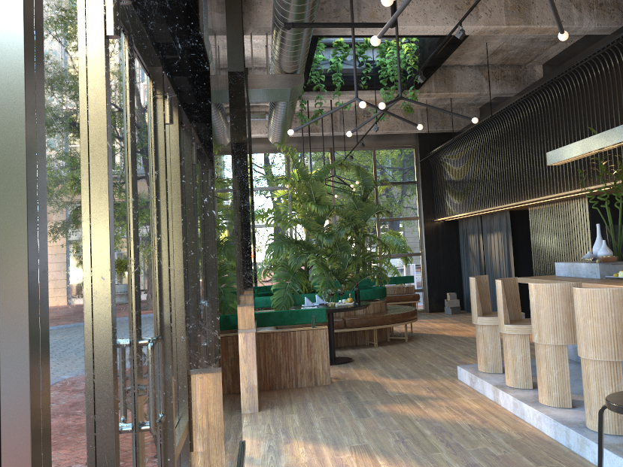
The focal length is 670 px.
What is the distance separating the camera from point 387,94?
33.7ft

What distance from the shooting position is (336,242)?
11022 millimetres

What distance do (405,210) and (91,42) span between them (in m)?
13.7

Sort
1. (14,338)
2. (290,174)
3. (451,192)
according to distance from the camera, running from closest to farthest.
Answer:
(14,338) → (451,192) → (290,174)

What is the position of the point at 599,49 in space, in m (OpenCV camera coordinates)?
(3.11, -2.00, 6.91)

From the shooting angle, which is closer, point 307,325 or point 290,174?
point 307,325

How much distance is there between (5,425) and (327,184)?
12.5 meters

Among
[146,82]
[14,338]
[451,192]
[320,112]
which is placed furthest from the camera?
[451,192]

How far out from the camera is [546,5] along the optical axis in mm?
7569

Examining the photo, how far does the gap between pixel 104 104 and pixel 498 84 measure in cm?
1023

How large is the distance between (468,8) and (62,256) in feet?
22.8

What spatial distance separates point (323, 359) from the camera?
7.52 meters

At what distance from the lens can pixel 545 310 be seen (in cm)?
517

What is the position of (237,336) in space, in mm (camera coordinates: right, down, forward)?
(-263, 371, 2473)

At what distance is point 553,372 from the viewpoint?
16.9 ft

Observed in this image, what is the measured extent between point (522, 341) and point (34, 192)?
16.8ft

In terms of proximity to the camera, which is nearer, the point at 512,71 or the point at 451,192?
the point at 512,71

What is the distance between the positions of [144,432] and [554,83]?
25.8 ft

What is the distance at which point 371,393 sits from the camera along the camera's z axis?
6880 mm

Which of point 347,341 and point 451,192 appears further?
point 451,192

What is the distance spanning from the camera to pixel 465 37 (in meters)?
8.13

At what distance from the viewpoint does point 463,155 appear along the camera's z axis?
12.5m

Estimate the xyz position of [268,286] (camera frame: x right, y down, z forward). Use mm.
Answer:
(-879, 1103, 14314)
